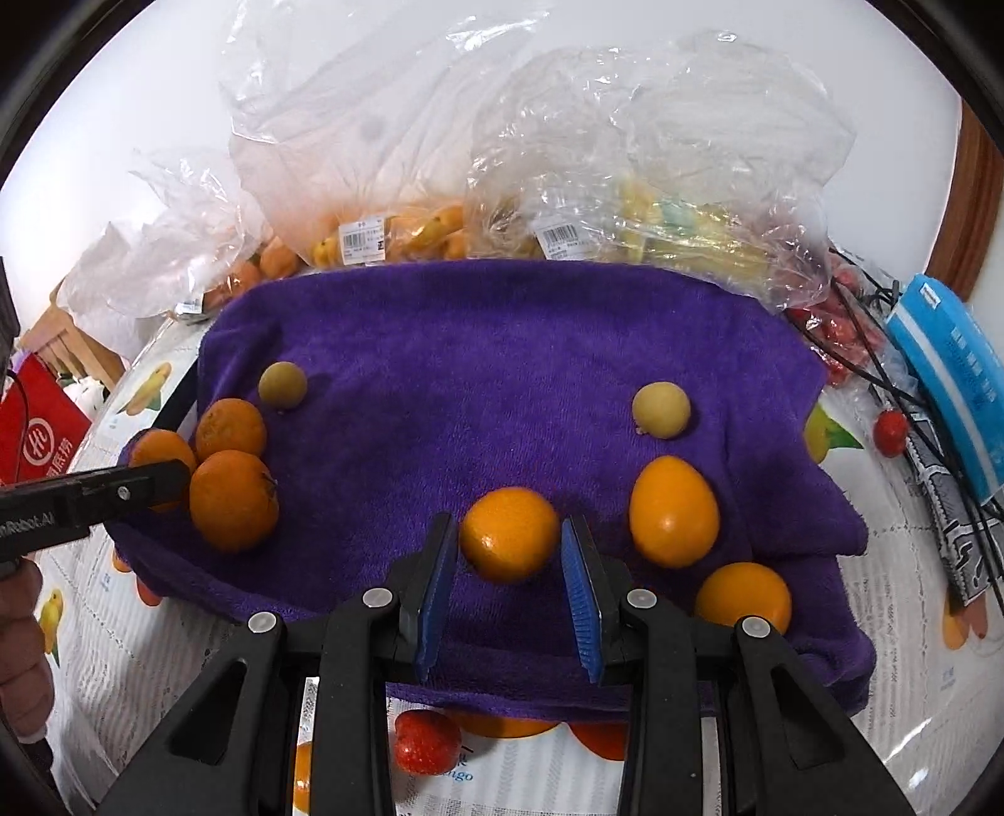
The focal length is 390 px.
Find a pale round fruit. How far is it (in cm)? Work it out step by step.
Pixel: (660, 409)
Endpoints: (661, 381), (661, 439)
Apparent size = 439 - 381 = 58 px
True size ≈ 2.4 cm
Depth = focal length * true size / apparent size = 390 * 2.4 / 58 = 16.1 cm
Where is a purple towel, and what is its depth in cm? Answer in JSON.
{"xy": [458, 381], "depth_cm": 19.6}
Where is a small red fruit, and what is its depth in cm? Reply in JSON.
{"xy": [427, 749], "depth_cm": 8.3}
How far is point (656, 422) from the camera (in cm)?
15.5
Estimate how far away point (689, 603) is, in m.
0.117
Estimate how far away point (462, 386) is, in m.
0.193
